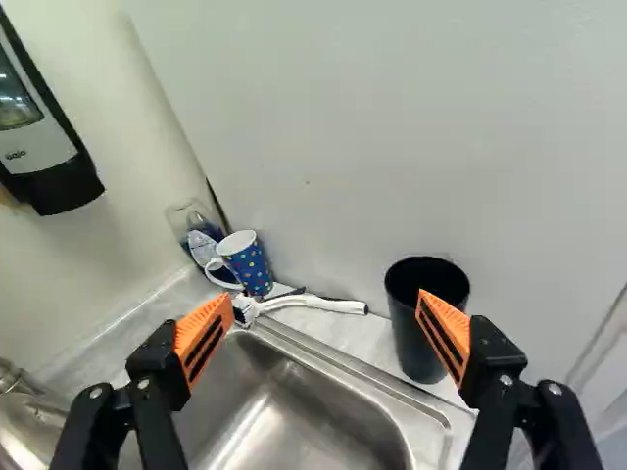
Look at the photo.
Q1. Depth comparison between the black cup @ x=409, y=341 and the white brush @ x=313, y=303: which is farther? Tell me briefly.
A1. The farther one is the white brush.

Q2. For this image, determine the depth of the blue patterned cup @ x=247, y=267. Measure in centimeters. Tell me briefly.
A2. It's about 49.1 centimetres away.

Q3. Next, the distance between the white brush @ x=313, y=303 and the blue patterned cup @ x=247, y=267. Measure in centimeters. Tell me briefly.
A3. Looks like 15.8 centimetres.

